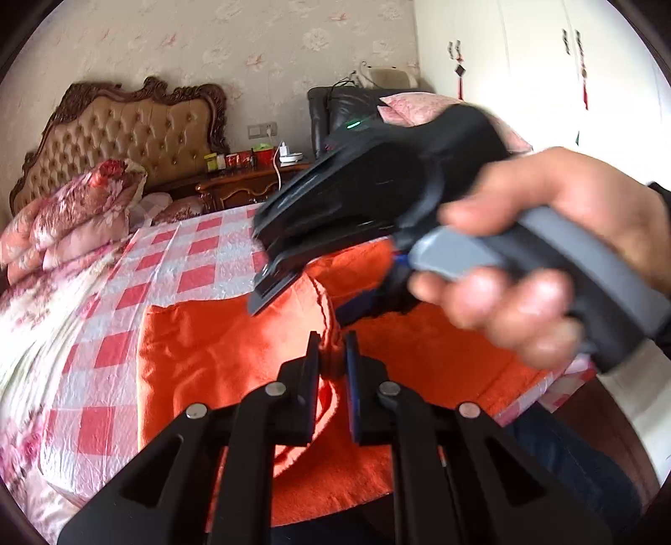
In camera coordinates, the red-and-white checked bed cover at pixel <185, 268> has a depth of 35.7cm.
The straight-line distance between the dark chair at pixel <336, 109> and the red-and-white checked bed cover at pixel <185, 268> is 118.8cm.
The dark chair at pixel <336, 109> is at a depth of 114.9cm.
